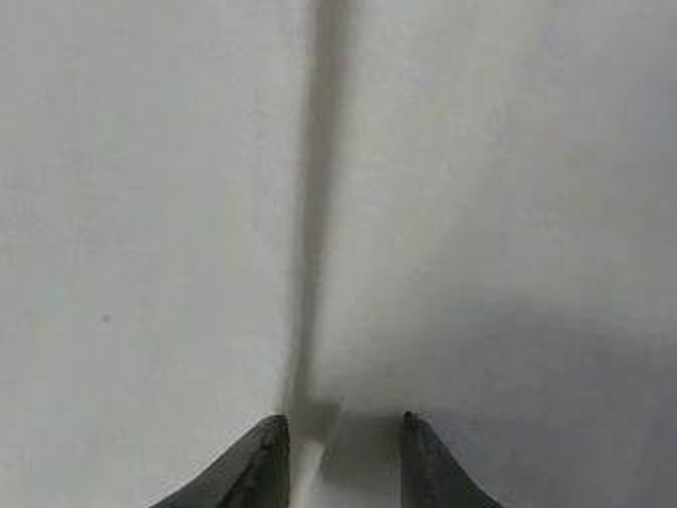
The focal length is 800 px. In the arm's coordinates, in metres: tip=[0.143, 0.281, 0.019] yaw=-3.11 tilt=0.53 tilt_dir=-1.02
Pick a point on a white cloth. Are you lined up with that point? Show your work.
White cloth: at (589, 164)
Spot straight below the gripper: (355, 421)
Error right in the image ≈ 0.040 m
Error up in the image ≈ 0.052 m
Image right, in the arm's axes = (cos(yaw), sin(yaw)) = (cos(-3.11), sin(-3.11)) = (-1.000, -0.032)
Image up, in the arm's axes = (-sin(yaw), cos(yaw)) = (0.032, -1.000)
Move = error right × image right + error up × image up = 0.040 × (-1.000, -0.032) + 0.052 × (0.032, -1.000) = (-0.038, -0.053) m
Goal = tip + move = (0.143, 0.281) + (-0.038, -0.053) = (0.105, 0.228) m
Length of the move = √((-0.038)² + (-0.053)²) = 0.065 m
Lined up (within 0.02 m)? 0.065 ≥ 0.02, so no
